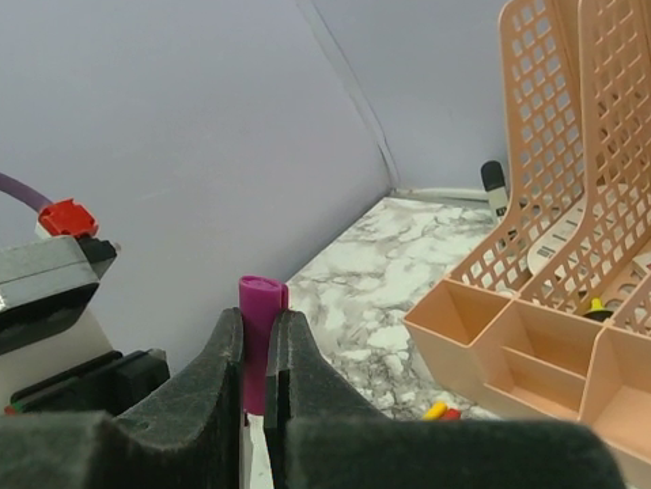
Prompt: Estimate depth: the purple cap at (261, 292).
Response: Around 13.8 centimeters

Prompt: Estimate depth: the point at (536, 371).
Response: Around 44.3 centimeters

Prompt: Estimate depth: the point at (378, 251).
Response: Around 80.3 centimeters

